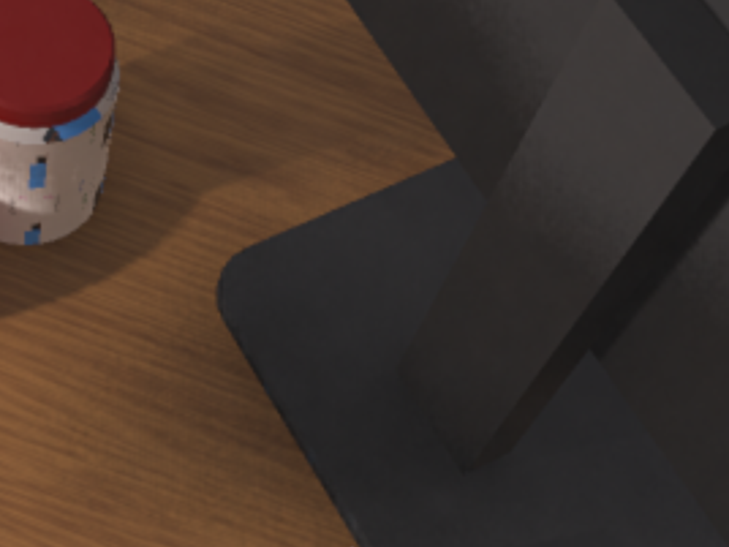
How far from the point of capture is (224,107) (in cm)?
79.3

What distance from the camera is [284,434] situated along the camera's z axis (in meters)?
0.719

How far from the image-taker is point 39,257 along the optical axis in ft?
2.406

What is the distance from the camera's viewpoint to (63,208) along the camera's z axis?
71.1 centimetres
